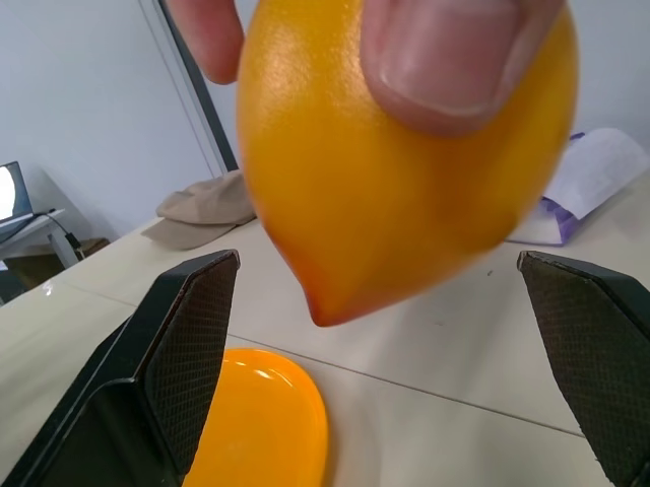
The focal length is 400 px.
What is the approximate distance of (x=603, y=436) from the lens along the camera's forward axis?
2.81 inches

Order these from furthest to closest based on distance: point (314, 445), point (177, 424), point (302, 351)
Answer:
point (302, 351) > point (314, 445) > point (177, 424)

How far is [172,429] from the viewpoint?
0.064 metres

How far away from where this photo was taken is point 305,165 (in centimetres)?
7.6

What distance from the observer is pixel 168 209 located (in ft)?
2.015

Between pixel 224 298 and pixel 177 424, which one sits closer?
pixel 177 424

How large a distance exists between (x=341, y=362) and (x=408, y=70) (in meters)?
0.270

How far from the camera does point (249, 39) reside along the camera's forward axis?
8.5 centimetres

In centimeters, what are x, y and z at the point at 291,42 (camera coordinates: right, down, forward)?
(-0.5, -3.7, 7.3)

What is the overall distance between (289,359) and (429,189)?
9.96 inches

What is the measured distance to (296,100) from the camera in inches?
2.88

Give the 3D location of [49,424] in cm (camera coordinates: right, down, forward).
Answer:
(-3.6, 2.4, 5.2)

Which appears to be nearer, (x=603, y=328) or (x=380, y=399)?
(x=603, y=328)

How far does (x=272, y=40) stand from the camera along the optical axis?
0.248 feet

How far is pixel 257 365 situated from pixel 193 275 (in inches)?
9.79

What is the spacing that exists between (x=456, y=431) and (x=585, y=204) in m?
0.247

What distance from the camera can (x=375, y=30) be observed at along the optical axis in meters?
0.065

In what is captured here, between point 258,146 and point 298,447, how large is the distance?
211mm

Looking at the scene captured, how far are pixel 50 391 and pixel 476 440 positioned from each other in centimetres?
39.2

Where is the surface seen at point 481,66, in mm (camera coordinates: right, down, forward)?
(24, -27, 60)

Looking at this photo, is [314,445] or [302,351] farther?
[302,351]

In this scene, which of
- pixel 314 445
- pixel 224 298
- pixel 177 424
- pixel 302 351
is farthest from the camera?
pixel 302 351

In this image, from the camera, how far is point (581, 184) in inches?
14.39
